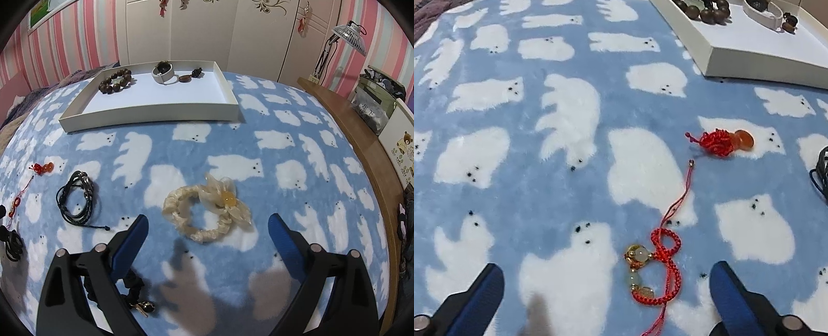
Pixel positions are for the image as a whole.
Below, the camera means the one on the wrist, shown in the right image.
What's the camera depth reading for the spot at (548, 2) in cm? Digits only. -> 34
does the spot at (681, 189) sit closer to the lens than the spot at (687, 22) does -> Yes
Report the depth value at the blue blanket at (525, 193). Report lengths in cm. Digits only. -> 17
